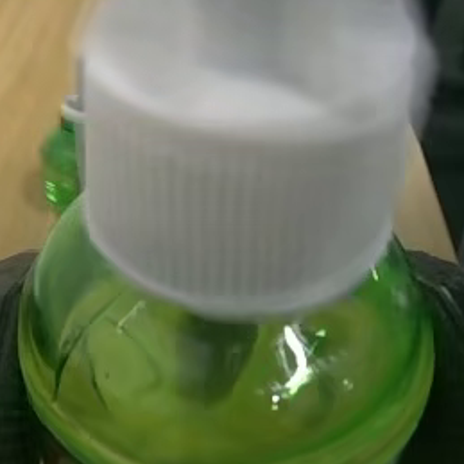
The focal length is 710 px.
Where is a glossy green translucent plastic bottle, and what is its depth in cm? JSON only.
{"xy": [221, 455], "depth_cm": 6.3}
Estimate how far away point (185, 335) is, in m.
0.062
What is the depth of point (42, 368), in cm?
6.8
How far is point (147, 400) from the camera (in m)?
0.064
